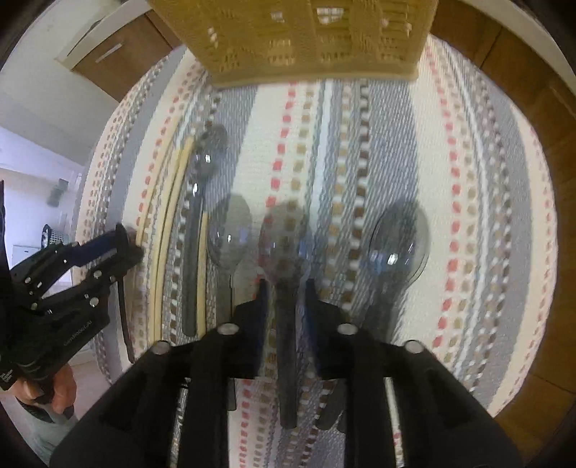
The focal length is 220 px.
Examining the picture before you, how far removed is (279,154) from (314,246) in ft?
0.22

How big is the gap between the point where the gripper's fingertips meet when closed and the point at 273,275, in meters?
0.02

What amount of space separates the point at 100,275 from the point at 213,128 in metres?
0.15

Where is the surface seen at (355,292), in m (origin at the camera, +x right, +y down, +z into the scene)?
(0.042, 0.036, 0.128)

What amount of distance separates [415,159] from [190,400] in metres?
0.17

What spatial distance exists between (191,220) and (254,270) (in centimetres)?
6.3

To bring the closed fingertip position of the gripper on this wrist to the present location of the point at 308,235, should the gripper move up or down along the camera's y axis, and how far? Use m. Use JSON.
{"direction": "up", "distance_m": 0.036}

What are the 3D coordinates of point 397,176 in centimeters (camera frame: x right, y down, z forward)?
(7.2, -3.8, 12.9)

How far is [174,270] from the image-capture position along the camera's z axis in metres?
0.16

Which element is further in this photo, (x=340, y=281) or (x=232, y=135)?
(x=232, y=135)

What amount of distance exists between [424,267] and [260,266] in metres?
0.11

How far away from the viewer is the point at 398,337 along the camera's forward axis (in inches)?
4.66

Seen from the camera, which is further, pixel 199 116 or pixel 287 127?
pixel 199 116

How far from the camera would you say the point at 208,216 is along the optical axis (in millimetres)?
155

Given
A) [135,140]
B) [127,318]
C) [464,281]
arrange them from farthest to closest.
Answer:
[135,140]
[127,318]
[464,281]

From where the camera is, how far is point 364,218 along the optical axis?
0.13 m

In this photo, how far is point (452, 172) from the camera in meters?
0.12

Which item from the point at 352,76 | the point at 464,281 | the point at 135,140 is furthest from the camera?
the point at 135,140

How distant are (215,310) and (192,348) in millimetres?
75

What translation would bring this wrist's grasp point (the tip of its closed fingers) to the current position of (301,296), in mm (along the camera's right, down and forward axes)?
(8, 2, 5)

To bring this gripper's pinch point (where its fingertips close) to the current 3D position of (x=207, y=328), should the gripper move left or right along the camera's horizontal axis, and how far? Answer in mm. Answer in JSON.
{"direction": "left", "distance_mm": 60}

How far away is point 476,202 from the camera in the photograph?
0.372ft

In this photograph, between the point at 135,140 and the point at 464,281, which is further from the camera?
the point at 135,140

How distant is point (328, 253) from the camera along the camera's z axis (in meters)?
0.13

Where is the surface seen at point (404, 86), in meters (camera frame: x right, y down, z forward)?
(0.096, -0.120, 0.132)

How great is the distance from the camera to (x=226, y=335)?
0.07 metres

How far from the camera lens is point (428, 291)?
11.7cm
